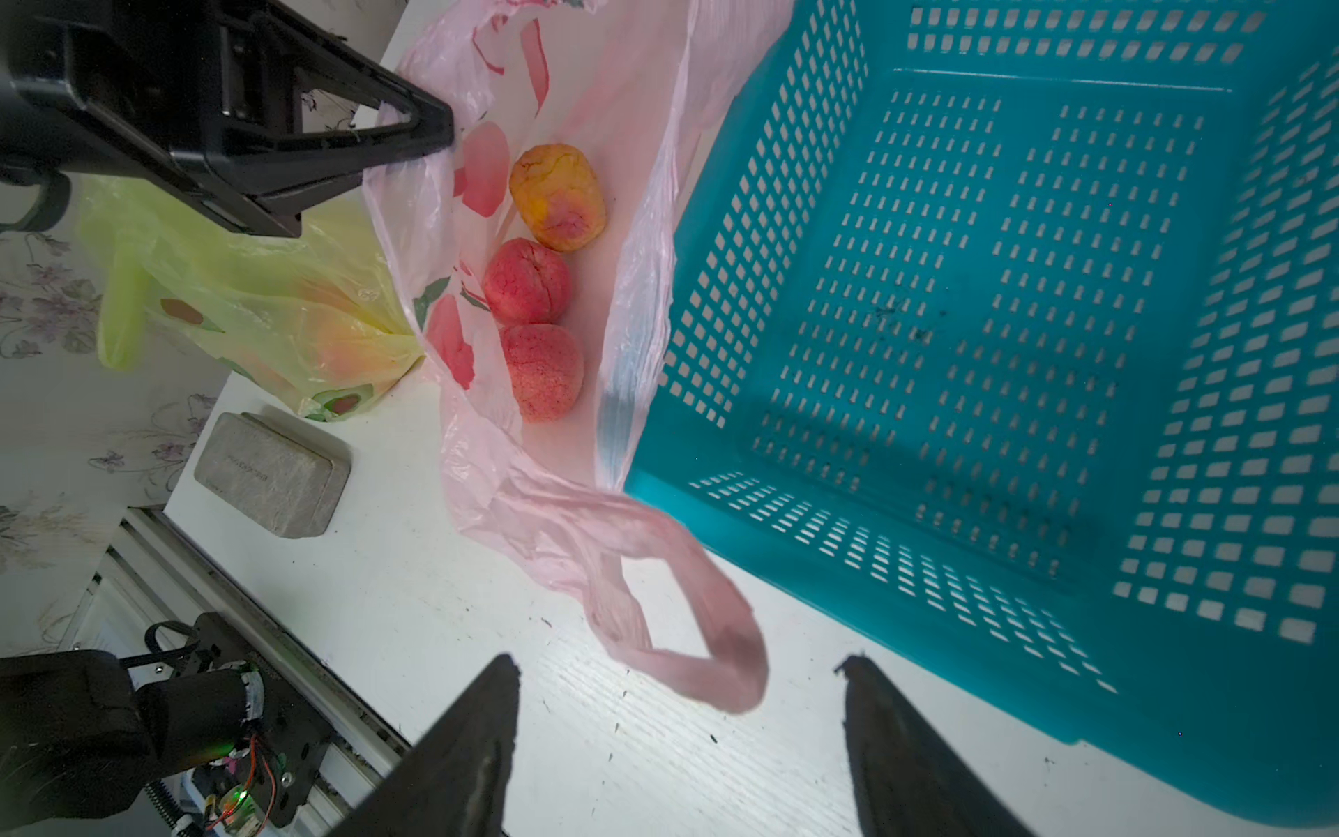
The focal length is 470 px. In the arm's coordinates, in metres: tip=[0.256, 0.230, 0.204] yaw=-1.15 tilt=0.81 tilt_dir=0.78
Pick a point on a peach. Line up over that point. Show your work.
Peach: pixel (555, 187)
Going straight down, the gripper lands at: (793, 607)
Gap right in the picture ≈ -0.140 m
Gap up in the picture ≈ 0.258 m
Picture right, in the arm's axes = (cos(yaw), sin(yaw)) = (cos(-1.15), sin(-1.15)) = (0.408, -0.913)
Picture up, in the arm's axes = (-sin(yaw), cos(yaw)) = (0.913, 0.408)
Move = gap right · picture right + gap up · picture up = -0.140 · (0.408, -0.913) + 0.258 · (0.913, 0.408) = (0.178, 0.233) m
New position = tip + move = (0.256, 0.230) + (0.178, 0.233) = (0.434, 0.463) m
Length of the move = √(0.178² + 0.233²) = 0.293 m
Lined up already (within 0.02 m)? 0.293 ≥ 0.02, so no
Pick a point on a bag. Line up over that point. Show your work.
Bag: pixel (290, 306)
Going straight down, the gripper lands at: (793, 607)
Gap right in the picture ≈ -0.333 m
Gap up in the picture ≈ 0.186 m
Picture right, in the arm's axes = (cos(yaw), sin(yaw)) = (cos(-1.15), sin(-1.15)) = (0.408, -0.913)
Picture up, in the arm's axes = (-sin(yaw), cos(yaw)) = (0.913, 0.408)
Move = gap right · picture right + gap up · picture up = -0.333 · (0.408, -0.913) + 0.186 · (0.913, 0.408) = (0.034, 0.380) m
New position = tip + move = (0.256, 0.230) + (0.034, 0.380) = (0.290, 0.610) m
Length of the move = √(0.034² + 0.380²) = 0.382 m
Lined up already (within 0.02 m)? 0.382 ≥ 0.02, so no
